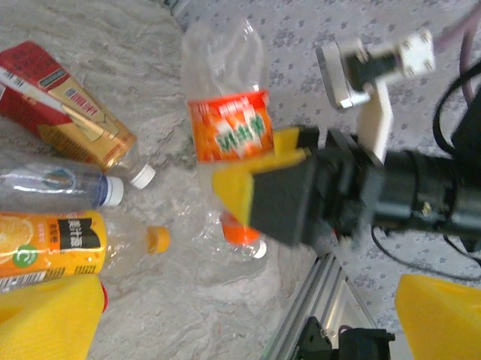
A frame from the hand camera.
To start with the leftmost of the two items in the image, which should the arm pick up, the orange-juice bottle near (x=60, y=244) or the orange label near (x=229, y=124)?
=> the orange-juice bottle
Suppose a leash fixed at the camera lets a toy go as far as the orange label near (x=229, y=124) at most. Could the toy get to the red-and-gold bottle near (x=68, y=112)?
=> no
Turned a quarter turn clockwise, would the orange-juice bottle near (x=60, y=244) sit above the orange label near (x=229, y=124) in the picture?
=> yes
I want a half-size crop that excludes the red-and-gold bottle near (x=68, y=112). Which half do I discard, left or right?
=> left
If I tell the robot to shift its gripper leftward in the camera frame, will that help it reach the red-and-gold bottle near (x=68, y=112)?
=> yes
